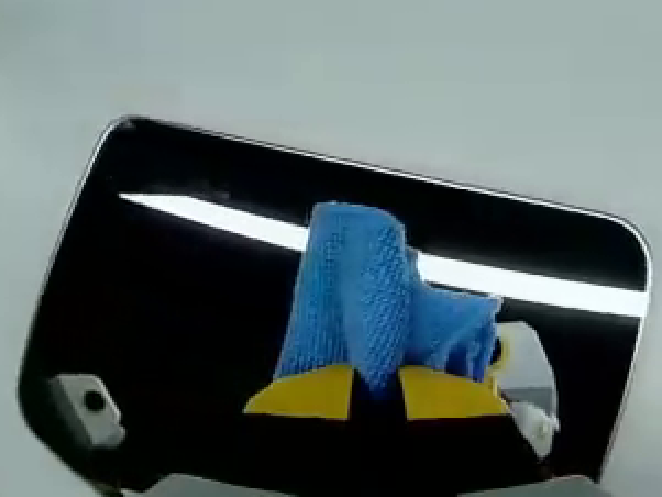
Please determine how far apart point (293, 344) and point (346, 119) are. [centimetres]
About 8.1 centimetres.
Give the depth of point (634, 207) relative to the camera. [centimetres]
About 12.2 centimetres.
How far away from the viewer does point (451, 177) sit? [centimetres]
About 14.2 centimetres.
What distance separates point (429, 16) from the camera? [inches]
About 6.2 inches.
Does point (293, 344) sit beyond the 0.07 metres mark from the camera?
Yes.
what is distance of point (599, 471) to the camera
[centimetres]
About 10.7 centimetres.
